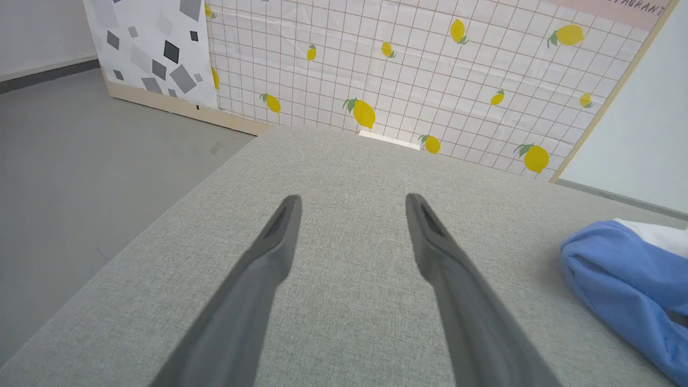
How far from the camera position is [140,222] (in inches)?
27.61

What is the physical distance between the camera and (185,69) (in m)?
1.001

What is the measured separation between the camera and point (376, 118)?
0.934m

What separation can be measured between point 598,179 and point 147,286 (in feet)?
4.838

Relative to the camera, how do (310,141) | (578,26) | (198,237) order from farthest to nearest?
(578,26) → (310,141) → (198,237)

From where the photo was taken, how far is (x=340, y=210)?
27.9 centimetres

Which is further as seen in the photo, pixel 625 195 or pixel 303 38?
pixel 625 195

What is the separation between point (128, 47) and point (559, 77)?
4.936 feet

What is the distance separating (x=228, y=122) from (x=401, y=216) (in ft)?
3.359

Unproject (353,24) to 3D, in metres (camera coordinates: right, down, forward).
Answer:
(0.032, -0.480, 0.787)

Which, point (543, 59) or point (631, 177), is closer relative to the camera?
point (543, 59)

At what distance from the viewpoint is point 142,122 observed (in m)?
1.084

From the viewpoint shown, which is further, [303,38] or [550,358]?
[303,38]

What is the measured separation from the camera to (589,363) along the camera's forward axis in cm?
17.7

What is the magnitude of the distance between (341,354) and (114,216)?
824mm

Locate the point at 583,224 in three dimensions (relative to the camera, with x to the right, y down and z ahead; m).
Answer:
(0.294, 0.050, 0.314)

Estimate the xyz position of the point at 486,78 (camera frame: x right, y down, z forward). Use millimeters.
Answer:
(427, -317, 784)

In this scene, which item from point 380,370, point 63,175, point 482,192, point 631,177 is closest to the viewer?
point 380,370

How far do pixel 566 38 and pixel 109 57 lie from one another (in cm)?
162.0

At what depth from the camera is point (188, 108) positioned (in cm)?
110.7

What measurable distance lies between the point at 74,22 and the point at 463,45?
1.819 m

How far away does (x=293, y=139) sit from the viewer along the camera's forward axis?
402 mm

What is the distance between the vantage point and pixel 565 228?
0.302 meters
